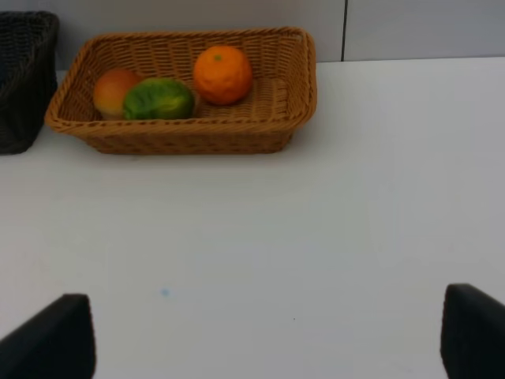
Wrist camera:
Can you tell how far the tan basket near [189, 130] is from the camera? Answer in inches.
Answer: 19.4 in
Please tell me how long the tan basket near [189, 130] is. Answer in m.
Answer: 0.288 m
